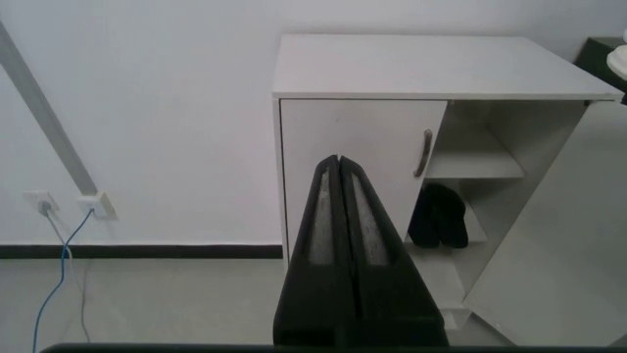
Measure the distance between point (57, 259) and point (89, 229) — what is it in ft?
0.806

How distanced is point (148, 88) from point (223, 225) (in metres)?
0.514

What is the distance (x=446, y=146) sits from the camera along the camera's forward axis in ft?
2.474

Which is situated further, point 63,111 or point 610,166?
point 63,111

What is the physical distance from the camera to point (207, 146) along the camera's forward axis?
0.895m

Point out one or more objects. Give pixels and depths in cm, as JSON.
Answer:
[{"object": "closed door", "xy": [353, 147], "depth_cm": 53.4}]

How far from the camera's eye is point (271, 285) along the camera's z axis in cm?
114.6

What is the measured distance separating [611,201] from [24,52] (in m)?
1.228

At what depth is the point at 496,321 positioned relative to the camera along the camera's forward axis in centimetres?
88.7

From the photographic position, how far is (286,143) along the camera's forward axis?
0.518 m

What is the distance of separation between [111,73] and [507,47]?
34.61 inches

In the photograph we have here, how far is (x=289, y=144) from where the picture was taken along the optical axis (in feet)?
1.705

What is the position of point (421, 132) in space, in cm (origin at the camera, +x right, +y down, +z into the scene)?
(17.7, -7.7, 52.4)

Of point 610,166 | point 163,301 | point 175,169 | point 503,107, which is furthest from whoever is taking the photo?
point 163,301

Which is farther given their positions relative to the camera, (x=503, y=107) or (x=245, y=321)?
(x=245, y=321)

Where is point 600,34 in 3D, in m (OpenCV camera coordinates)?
(0.660, -0.334, 0.734)

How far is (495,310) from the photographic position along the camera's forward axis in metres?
0.874

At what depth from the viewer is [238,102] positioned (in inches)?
31.78
